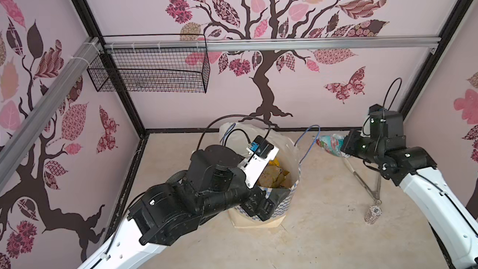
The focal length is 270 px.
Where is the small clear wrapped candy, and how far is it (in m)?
(375, 211), 0.902 m
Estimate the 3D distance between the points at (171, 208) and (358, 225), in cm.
75.5
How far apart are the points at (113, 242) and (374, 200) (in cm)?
88.5
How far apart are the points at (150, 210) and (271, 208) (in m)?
0.219
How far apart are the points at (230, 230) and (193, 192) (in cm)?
56.9
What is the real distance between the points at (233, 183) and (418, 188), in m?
0.349
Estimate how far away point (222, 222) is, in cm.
95.6
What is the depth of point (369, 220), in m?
0.925
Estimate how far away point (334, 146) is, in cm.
80.4
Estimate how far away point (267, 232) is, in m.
0.930
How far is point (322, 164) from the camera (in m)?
1.105
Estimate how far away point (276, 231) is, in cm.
93.2
